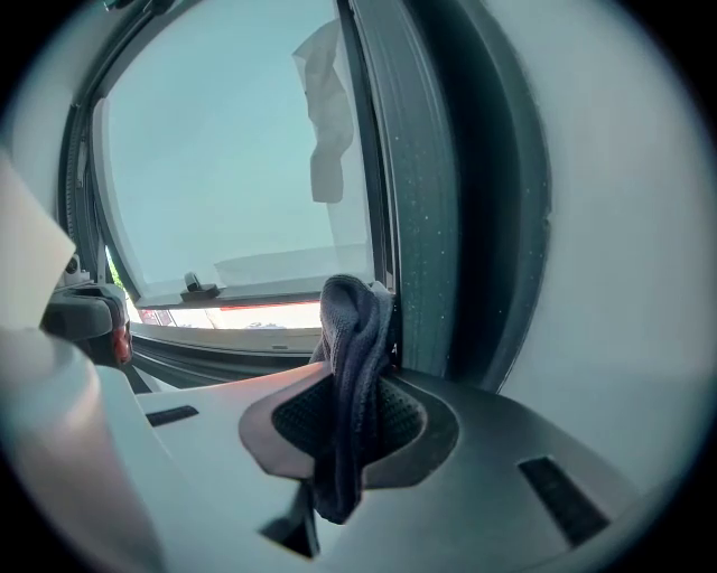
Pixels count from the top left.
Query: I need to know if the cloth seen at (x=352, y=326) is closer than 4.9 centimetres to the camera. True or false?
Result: false
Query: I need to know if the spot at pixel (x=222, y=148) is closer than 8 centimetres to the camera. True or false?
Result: false
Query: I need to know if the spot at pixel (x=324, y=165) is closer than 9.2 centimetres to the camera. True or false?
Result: false
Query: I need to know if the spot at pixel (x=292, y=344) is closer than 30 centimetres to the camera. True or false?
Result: true
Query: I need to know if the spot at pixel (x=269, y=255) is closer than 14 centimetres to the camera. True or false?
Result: false
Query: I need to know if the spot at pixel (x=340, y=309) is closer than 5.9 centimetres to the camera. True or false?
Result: false
